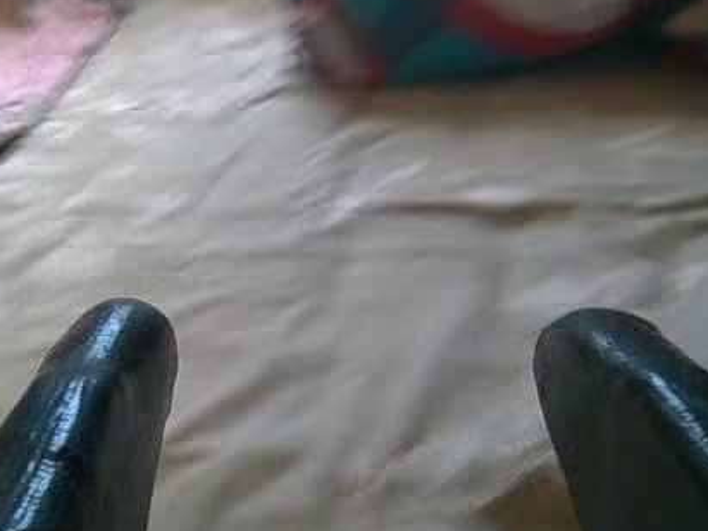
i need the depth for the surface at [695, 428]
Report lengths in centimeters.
7.0

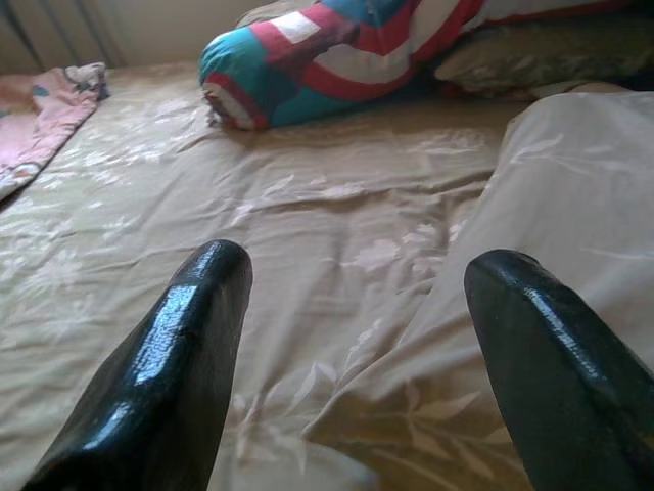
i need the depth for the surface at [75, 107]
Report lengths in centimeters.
98.1

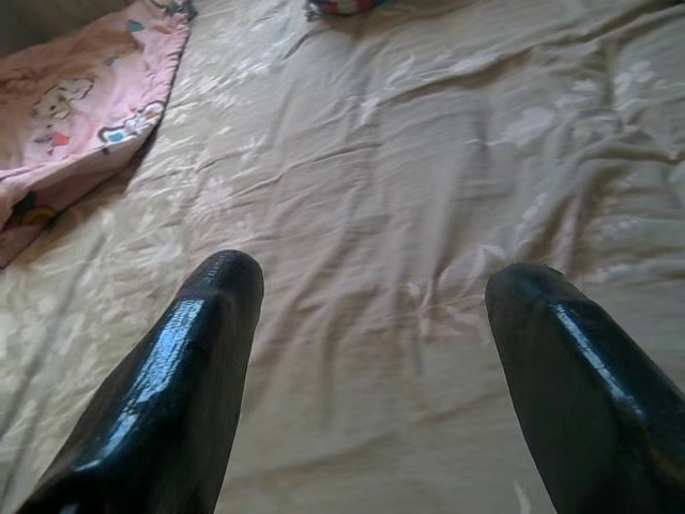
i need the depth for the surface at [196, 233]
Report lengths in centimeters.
60.1

